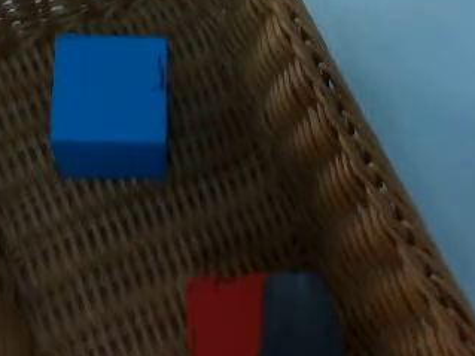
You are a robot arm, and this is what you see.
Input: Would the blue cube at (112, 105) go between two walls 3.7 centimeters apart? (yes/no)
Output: No
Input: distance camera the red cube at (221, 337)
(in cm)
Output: Around 34.9 centimeters
